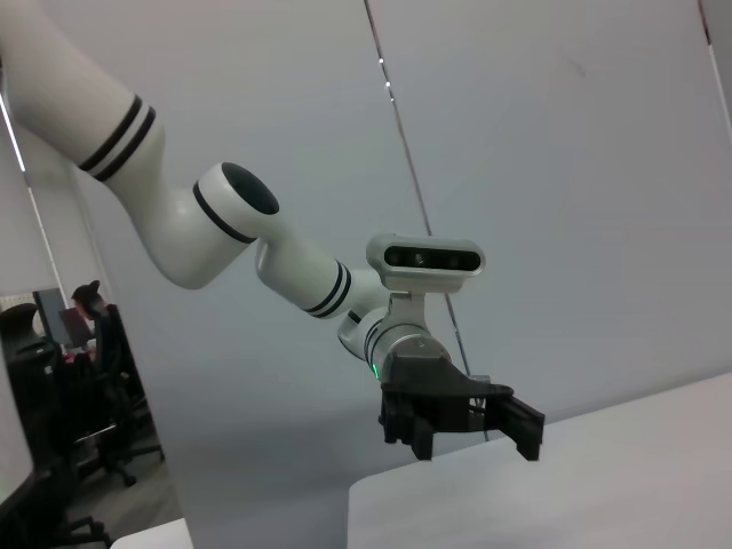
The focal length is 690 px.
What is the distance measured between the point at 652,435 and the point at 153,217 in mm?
586

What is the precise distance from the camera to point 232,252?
0.54 m

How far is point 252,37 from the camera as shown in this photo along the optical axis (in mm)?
845

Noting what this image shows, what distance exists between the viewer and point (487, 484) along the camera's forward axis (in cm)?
77.3

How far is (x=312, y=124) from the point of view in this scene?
2.817 feet

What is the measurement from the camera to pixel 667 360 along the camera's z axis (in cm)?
90.9

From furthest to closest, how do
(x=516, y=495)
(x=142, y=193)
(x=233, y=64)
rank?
(x=233, y=64) > (x=516, y=495) > (x=142, y=193)

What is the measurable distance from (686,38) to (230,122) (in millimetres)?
567

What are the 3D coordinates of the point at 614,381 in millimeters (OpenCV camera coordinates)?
(316, 138, 915)

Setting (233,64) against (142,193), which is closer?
(142,193)

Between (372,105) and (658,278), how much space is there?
42.6cm

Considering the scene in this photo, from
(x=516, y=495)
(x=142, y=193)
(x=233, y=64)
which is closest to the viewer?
(x=142, y=193)

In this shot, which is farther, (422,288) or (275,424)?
(275,424)

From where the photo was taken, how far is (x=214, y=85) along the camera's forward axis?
2.792 feet

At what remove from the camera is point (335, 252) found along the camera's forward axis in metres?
0.88

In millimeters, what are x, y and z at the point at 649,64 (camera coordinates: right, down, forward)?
(337, -259, 856)

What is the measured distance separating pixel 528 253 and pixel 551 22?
282 millimetres

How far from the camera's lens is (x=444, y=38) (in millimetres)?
848

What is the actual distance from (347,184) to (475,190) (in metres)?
0.16

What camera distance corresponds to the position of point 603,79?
0.86 m

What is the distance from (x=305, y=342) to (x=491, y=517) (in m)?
0.32

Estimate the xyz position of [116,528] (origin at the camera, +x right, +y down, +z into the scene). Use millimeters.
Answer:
(-856, 841, 2325)

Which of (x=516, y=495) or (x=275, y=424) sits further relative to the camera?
(x=275, y=424)
